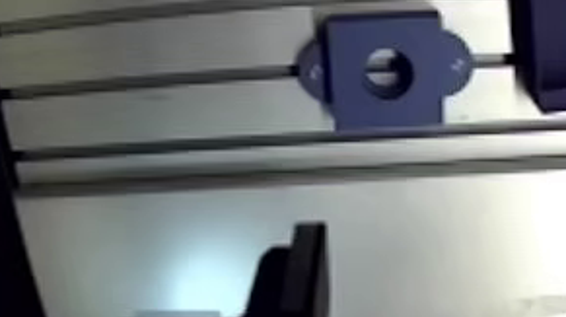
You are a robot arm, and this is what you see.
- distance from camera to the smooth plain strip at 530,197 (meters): 0.523
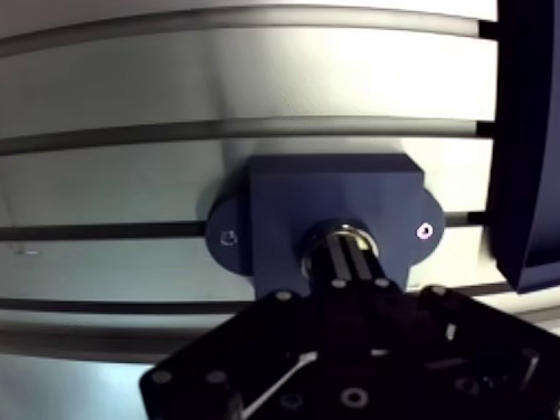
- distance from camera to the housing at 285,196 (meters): 0.176
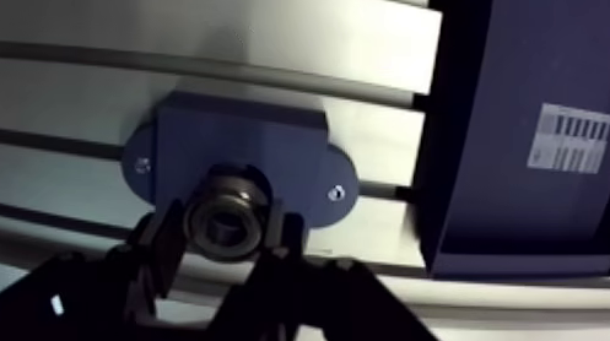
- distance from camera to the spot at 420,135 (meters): 0.233
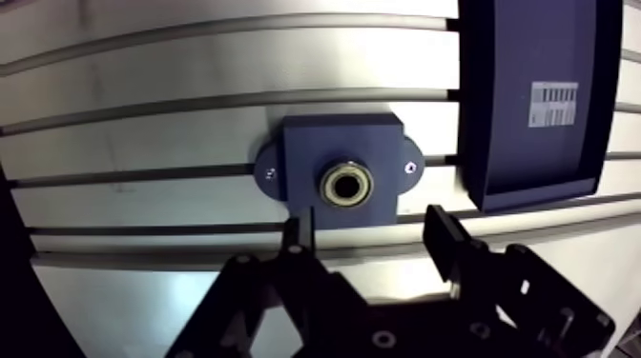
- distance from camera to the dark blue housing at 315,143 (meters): 0.222
